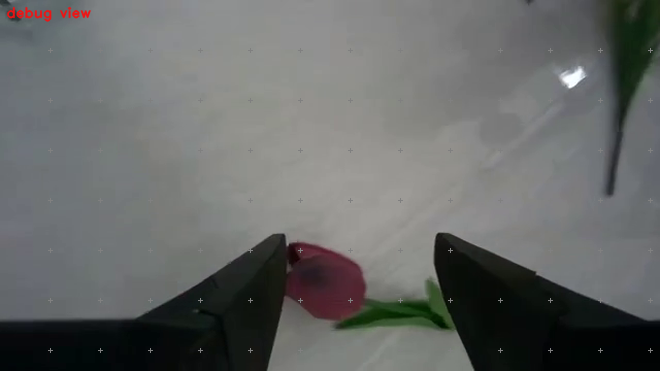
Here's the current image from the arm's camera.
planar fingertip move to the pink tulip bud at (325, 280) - 0.014 m to the left / 0.043 m down.
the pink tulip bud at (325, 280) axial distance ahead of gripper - 0.042 m.
